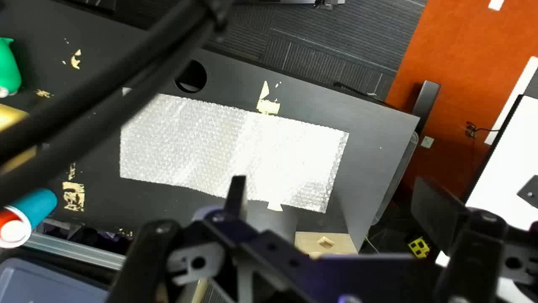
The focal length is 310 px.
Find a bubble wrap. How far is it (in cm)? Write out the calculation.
Location: (195, 142)
Edge pixels: (222, 196), (239, 109)
Span in the image = √((239 - 222)² + (196 - 109)²) = 89 px
Actual span ≈ 21.9 cm
Depth = focal length × actual span / span in the image = 310 × 21.9 / 89 = 76.3 cm
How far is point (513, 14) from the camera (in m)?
1.43
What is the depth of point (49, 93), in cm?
67.5
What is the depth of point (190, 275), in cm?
11.4
